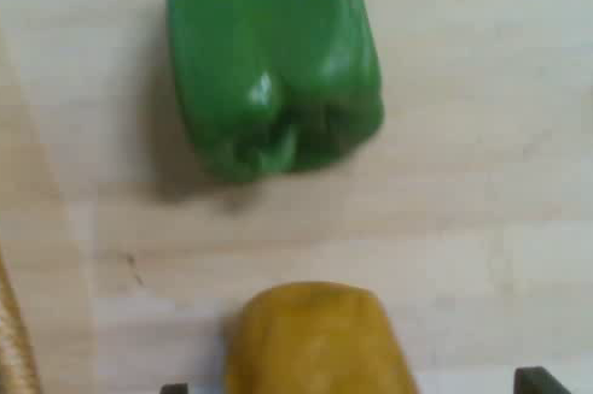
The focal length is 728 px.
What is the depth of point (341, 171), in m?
0.27
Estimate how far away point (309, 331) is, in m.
0.22
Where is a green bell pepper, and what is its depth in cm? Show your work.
Location: (274, 78)
Edges: (174, 89), (379, 67)
Apparent span = sqrt((379 - 174)^2 + (89 - 67)^2) = 206 px
Physical span: about 6.1 cm
Depth = focal length * physical span / apparent span = 728 * 6.1 / 206 = 21.6 cm
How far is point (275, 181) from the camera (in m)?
0.27
